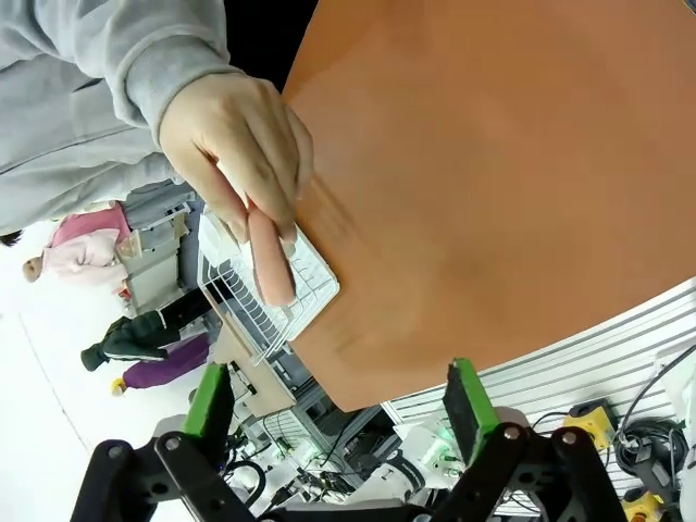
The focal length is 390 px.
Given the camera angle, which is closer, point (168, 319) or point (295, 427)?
point (295, 427)

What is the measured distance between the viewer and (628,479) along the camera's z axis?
549mm

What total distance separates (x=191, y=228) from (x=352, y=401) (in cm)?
330.8

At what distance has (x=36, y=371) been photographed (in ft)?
12.327

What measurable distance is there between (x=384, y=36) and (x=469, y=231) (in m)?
0.283

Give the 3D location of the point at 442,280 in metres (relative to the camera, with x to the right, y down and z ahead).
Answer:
(0.143, 0.015, 0.588)

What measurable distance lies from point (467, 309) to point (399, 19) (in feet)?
1.378

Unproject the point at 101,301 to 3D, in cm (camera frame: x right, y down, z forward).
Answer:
(-321.4, 41.5, 446.6)

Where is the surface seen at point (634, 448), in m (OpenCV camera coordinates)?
(0.504, 0.313, 0.509)

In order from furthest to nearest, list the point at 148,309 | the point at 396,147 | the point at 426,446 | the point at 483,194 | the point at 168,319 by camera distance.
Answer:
the point at 148,309 → the point at 168,319 → the point at 426,446 → the point at 396,147 → the point at 483,194

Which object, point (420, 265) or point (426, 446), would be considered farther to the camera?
point (426, 446)

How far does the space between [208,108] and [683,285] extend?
587mm

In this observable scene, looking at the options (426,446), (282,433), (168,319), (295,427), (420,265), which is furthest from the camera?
(168,319)

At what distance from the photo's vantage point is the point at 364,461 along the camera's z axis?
2153mm

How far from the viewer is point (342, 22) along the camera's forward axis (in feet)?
1.588

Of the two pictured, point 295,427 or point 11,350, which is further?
point 11,350

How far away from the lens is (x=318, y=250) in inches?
31.62

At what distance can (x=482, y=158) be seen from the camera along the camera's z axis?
1.456 ft

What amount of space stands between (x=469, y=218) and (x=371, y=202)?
0.585 feet

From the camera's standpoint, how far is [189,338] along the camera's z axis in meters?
4.273

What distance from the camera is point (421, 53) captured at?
0.429m

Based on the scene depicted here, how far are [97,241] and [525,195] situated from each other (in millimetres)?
2519

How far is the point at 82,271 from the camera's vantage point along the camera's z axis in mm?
2142
